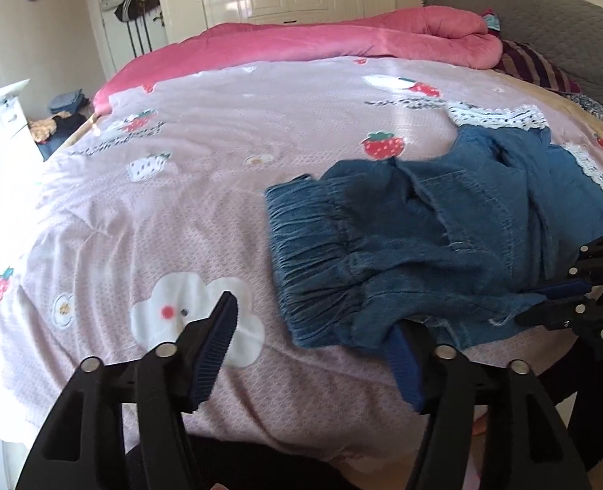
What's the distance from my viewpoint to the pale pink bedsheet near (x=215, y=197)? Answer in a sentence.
From the viewpoint of this photo, the pale pink bedsheet near (x=215, y=197) is 9.8 inches away.
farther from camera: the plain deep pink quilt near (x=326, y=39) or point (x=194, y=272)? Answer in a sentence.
Ranking the plain deep pink quilt near (x=326, y=39) and point (x=194, y=272) by depth, the farther comes out as the plain deep pink quilt near (x=326, y=39).
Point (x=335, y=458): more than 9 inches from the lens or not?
no
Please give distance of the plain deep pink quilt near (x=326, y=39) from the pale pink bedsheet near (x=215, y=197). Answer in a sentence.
The vector from the plain deep pink quilt near (x=326, y=39) to the pale pink bedsheet near (x=215, y=197) has a length of 26.3 inches.
